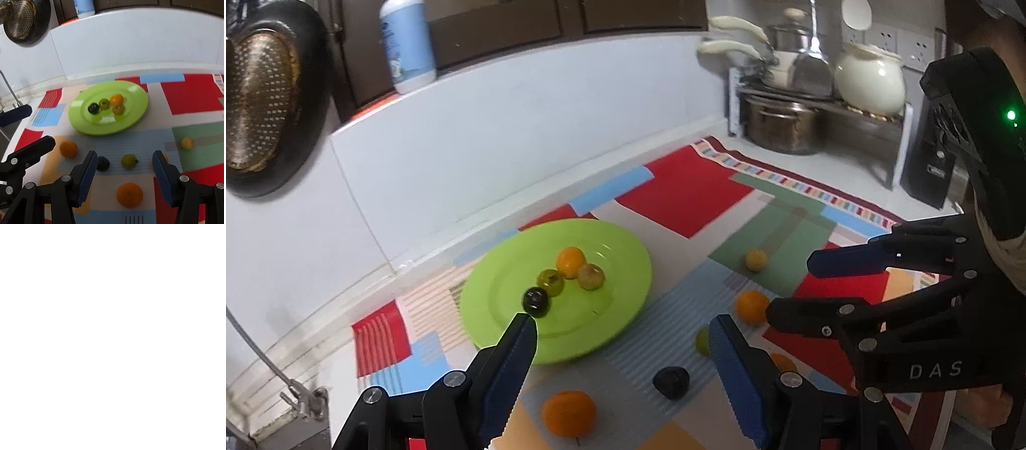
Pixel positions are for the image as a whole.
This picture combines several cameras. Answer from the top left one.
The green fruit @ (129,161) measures 29 millimeters across.
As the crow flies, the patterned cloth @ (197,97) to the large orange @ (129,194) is 320 millimeters.
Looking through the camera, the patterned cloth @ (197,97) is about 340 millimeters away.
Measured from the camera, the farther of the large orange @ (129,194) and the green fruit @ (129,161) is the green fruit.
